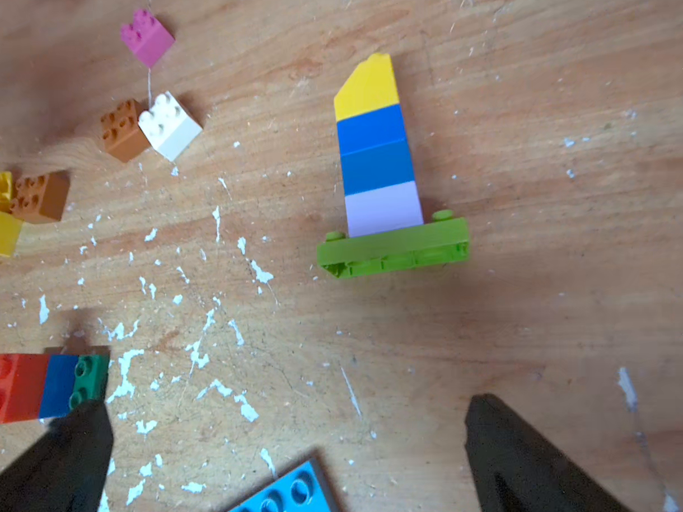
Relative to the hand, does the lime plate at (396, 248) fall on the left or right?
Looks like right.
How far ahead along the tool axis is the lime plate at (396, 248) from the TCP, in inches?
I'd say 2.9 in.
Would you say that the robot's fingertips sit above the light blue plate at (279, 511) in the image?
Yep.
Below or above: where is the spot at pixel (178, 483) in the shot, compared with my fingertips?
The spot at pixel (178, 483) appears below the fingertips in the shot.
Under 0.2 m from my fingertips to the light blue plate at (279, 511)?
Yep.
